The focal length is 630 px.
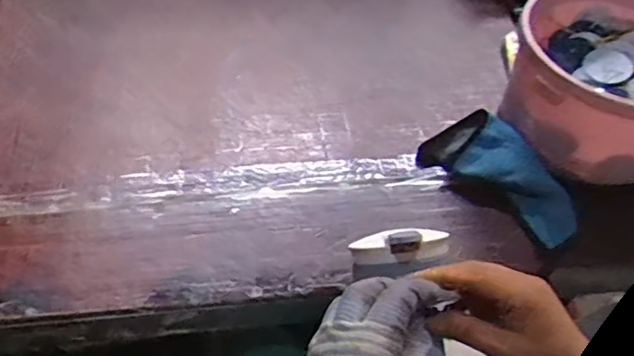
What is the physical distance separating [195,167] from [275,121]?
0.382 ft

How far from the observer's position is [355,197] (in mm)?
676

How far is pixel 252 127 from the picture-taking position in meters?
0.741

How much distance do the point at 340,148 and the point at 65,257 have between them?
314mm

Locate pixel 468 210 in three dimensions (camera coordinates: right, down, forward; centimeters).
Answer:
(16.0, 3.5, 66.8)

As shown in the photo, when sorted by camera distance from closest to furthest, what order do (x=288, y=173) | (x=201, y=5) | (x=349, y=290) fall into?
(x=349, y=290), (x=288, y=173), (x=201, y=5)

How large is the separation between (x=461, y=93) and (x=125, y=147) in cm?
41.8

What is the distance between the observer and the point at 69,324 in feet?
1.922

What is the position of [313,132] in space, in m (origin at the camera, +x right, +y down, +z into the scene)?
(-0.004, -0.054, 0.741)

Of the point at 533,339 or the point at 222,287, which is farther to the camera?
the point at 222,287

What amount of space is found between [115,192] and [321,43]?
1.172ft

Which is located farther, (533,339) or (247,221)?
(247,221)

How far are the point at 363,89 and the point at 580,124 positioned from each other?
26.6 centimetres

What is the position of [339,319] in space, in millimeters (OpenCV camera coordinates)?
(14, 92, 409)

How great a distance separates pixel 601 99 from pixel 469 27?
0.303 m

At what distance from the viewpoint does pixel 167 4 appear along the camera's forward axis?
92.1 cm

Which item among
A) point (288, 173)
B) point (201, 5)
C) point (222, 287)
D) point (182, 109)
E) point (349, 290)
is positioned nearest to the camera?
point (349, 290)

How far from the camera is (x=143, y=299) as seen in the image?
586 mm

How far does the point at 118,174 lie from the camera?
2.235 feet

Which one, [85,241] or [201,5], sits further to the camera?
[201,5]

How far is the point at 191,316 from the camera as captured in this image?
604 mm

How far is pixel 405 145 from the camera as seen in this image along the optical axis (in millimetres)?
736

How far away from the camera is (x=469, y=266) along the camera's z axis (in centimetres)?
44.0
